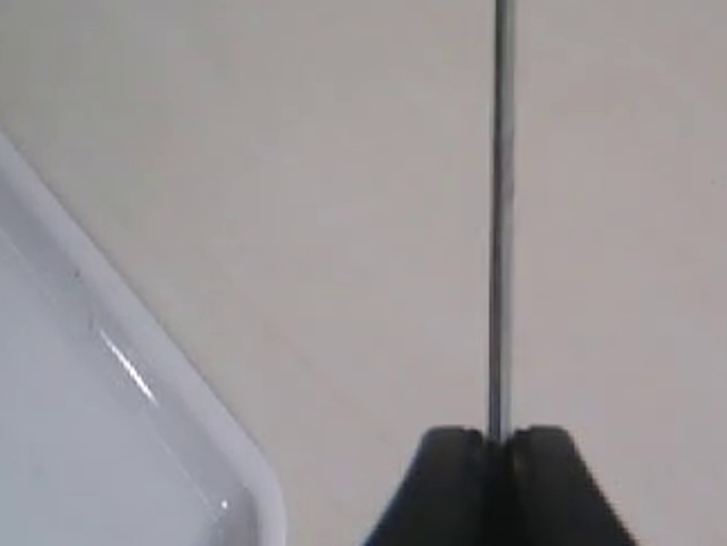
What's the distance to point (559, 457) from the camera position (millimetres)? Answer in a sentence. Along the camera's viewing axis, point (559, 457) is 107 millimetres out.
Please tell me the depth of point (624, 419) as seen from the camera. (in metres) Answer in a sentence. From where the picture was taken, point (624, 419) is about 0.29 metres away.
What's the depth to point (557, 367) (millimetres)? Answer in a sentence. The distance between the lens and point (557, 367) is 301 millimetres.
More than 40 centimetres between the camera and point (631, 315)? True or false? False
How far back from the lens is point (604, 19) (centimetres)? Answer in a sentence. From the viewpoint of this photo, point (604, 19) is 36 centimetres away.
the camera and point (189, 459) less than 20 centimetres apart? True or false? False
